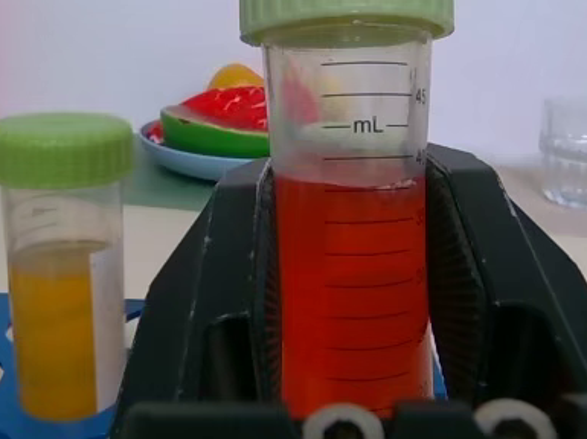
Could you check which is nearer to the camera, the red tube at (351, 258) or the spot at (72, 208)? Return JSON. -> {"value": "red tube at (351, 258)"}
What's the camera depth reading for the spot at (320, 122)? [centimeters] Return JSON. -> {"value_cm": 8.3}
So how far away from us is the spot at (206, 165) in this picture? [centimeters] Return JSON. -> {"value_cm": 46.7}
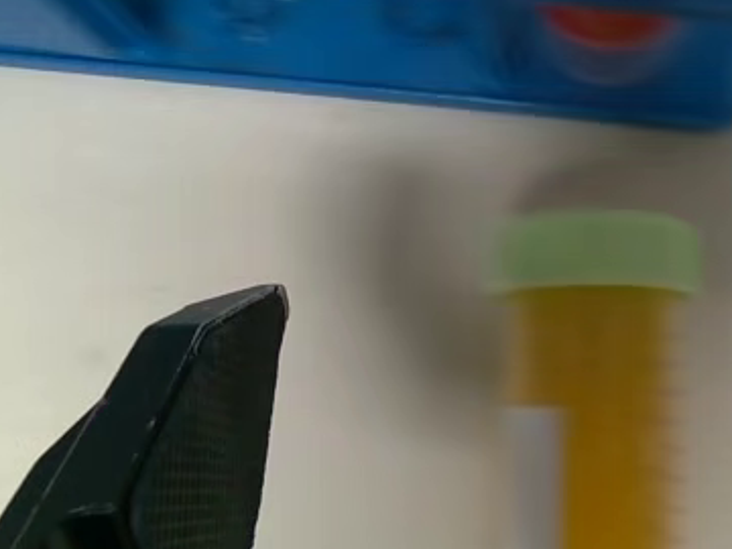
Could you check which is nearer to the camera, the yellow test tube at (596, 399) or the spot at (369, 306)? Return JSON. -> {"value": "yellow test tube at (596, 399)"}
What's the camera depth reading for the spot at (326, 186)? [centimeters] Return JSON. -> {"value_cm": 16.3}
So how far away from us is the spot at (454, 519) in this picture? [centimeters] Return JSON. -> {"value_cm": 14.6}
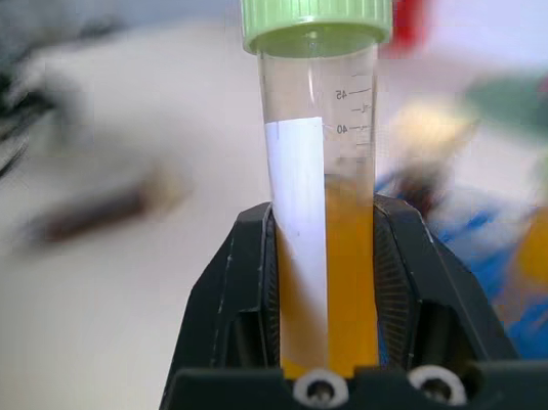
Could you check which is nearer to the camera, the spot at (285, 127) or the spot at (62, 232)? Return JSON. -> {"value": "spot at (285, 127)"}
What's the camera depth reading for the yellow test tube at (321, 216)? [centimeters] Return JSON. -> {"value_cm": 8.3}
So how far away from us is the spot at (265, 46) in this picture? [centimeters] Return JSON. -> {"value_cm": 8.1}
